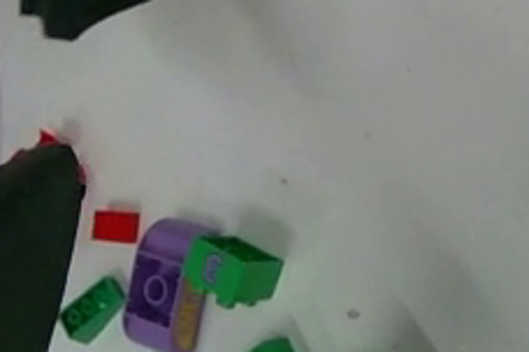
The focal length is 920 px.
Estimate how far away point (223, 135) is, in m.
0.457
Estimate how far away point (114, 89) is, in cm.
49.9
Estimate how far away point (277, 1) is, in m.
0.456
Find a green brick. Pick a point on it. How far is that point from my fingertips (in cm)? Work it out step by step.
Where the fingertips would meet: pixel (327, 159), depth ≈ 14.9 cm
Green brick: pixel (228, 267), depth ≈ 40.5 cm
Ahead = object depth − fingertip depth = 40.5 − 14.9 = 25.6 cm
Right of the fingertips ≈ -5.3 cm
Down from the fingertips ≈ 8.1 cm
Straight-line distance = √(ahead² + right² + down²) = √(25.6² + (-5.3)² + 8.1²) = 27.4 cm
